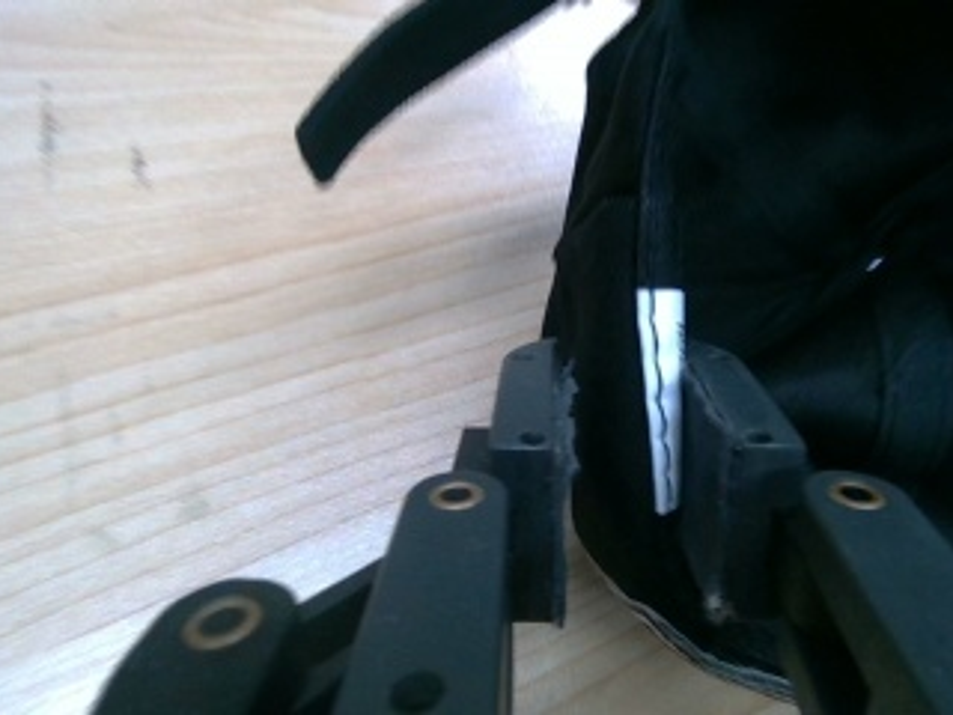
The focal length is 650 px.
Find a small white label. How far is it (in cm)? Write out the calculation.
Location: (659, 302)
Opposite edges: (661, 290), (661, 513)
Span in the image = 513 - 290 = 223 px
True span ~ 3.1 cm
Distance = focal length * true span / span in the image = 650 * 3.1 / 223 = 9.0 cm
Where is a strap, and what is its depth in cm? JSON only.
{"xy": [445, 31], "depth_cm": 11.6}
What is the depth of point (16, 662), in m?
0.110
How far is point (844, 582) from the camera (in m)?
0.060
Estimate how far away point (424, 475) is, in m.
0.140
